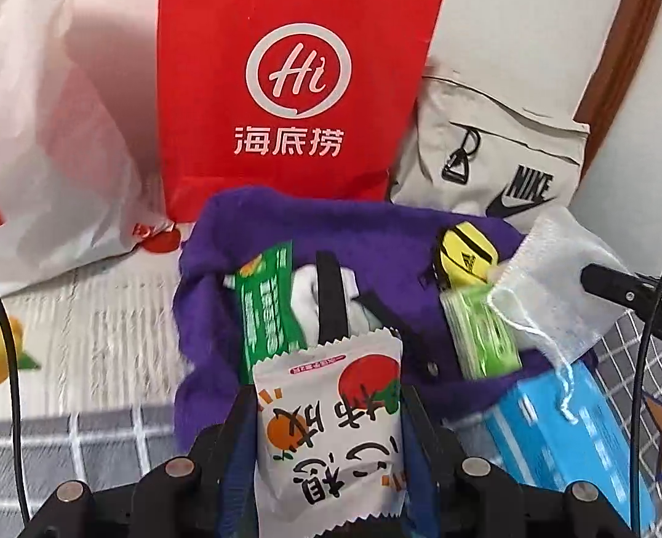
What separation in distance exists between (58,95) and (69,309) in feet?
0.548

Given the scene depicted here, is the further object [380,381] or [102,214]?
[102,214]

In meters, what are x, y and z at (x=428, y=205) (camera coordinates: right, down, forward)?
(0.108, -0.072, 0.407)

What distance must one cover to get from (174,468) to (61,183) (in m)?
0.224

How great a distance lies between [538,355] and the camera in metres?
0.293

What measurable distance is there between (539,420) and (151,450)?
0.809ft

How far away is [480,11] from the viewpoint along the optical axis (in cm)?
40.9

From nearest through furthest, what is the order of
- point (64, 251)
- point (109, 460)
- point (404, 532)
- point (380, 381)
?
1. point (380, 381)
2. point (404, 532)
3. point (109, 460)
4. point (64, 251)

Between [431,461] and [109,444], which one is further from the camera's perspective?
[109,444]

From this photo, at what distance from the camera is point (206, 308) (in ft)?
0.787

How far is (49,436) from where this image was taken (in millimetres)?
163

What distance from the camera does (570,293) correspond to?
0.208 meters

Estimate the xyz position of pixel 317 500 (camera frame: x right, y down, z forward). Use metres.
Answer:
(-0.004, 0.065, 0.092)

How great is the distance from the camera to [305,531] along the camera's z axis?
90 mm

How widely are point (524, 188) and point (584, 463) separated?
0.331m

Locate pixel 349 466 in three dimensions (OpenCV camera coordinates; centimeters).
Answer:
(0.5, 5.5, 9.5)

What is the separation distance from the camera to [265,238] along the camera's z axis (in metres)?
0.337

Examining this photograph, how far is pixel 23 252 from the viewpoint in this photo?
207 mm

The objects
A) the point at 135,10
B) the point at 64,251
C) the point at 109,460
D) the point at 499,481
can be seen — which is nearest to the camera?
the point at 499,481

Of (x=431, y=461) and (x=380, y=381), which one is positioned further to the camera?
(x=380, y=381)

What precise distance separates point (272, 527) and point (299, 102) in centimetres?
29.5

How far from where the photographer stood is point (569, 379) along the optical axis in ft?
0.764

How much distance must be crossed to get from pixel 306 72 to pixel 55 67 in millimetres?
189
